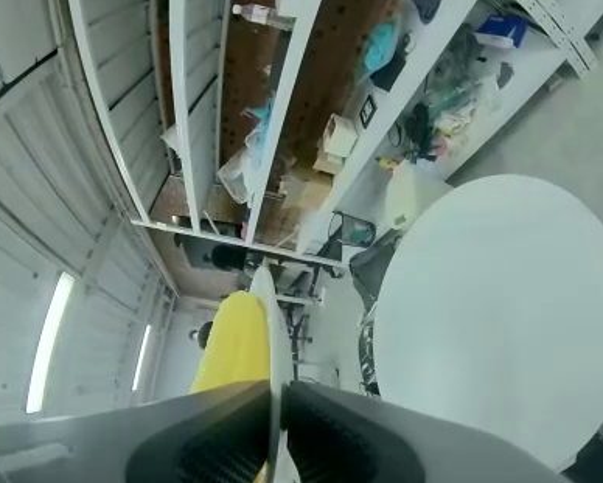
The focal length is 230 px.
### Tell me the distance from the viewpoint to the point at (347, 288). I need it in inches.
81.1 inches

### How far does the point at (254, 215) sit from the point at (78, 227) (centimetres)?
206.5 centimetres

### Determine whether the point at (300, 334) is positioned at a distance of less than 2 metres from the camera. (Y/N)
N

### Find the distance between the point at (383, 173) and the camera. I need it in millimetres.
1585 millimetres

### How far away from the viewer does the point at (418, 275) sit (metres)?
0.449 metres

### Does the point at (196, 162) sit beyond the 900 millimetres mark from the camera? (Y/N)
Y

